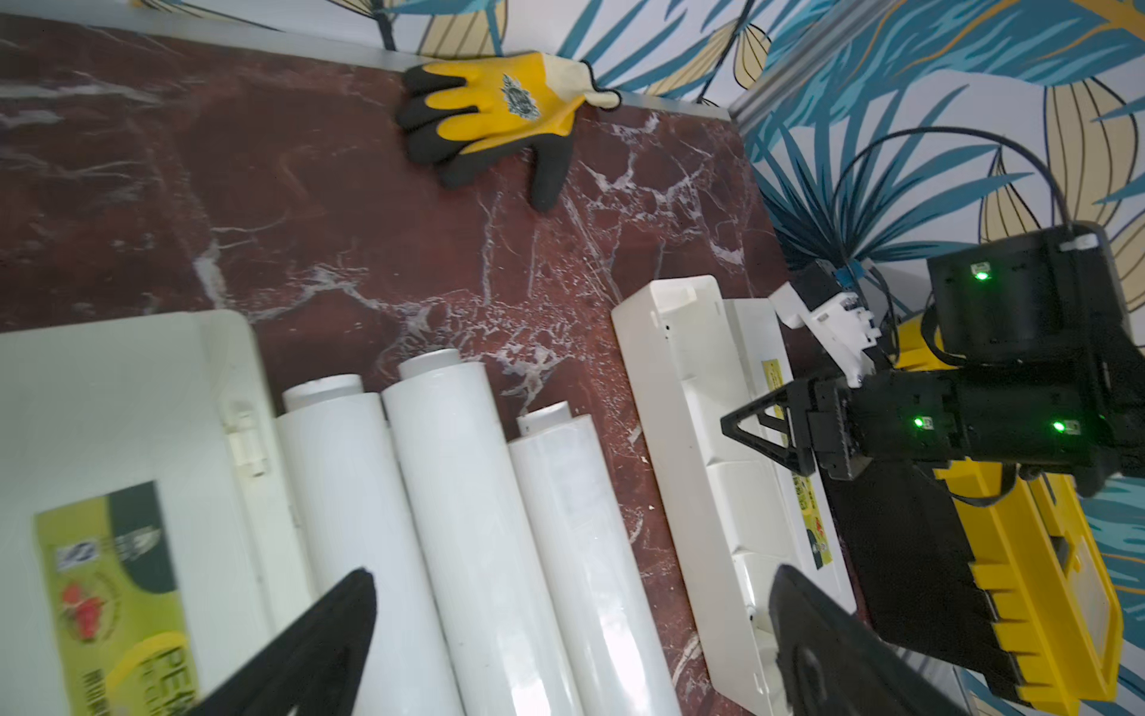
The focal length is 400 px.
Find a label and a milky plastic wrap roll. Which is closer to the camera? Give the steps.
Label: at (105, 555), depth ≈ 14.1 cm
Milky plastic wrap roll: at (495, 605), depth ≈ 23.4 cm
Compare the depths: 14.1 < 23.4
Answer: label
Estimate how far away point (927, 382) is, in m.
0.263
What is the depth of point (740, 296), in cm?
51.9
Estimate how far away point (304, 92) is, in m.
0.301
